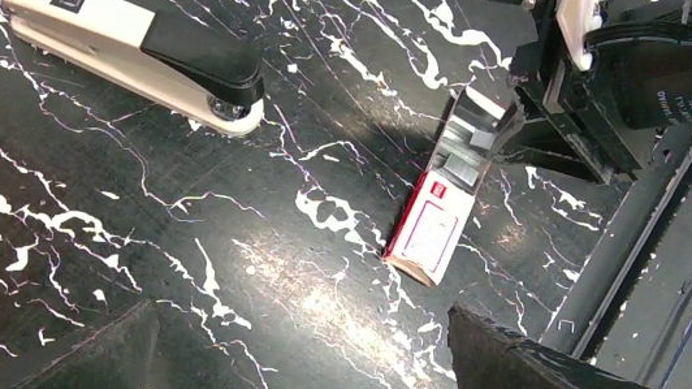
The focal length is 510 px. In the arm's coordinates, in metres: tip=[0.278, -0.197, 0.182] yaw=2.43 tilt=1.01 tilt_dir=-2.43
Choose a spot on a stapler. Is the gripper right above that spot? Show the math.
Stapler: at (194, 69)
Where the gripper would land: (238, 316)
Error right in the image ≈ -0.033 m
Error up in the image ≈ 0.127 m
Image right, in the arm's axes = (cos(yaw), sin(yaw)) = (cos(2.43), sin(2.43)) = (-0.757, 0.653)
Image up, in the arm's axes = (-sin(yaw), cos(yaw)) = (-0.653, -0.757)
Move = error right × image right + error up × image up = -0.033 × (-0.757, 0.653) + 0.127 × (-0.653, -0.757) = (-0.058, -0.118) m
New position = tip + move = (0.278, -0.197) + (-0.058, -0.118) = (0.220, -0.315) m
Length of the move = √((-0.058)² + (-0.118)²) = 0.131 m
Lined up (within 0.02 m)? 0.131 ≥ 0.02, so no
